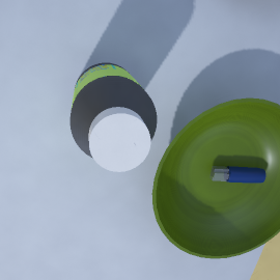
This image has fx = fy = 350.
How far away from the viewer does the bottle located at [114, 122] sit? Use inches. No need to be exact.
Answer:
It's about 6 inches away.
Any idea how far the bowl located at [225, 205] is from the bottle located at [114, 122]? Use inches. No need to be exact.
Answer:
roughly 8 inches
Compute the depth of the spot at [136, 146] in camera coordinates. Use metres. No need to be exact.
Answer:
Its depth is about 0.17 metres.
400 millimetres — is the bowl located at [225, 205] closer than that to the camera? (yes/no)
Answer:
yes
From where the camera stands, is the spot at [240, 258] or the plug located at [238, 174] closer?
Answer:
The plug located at [238, 174] is nearer.
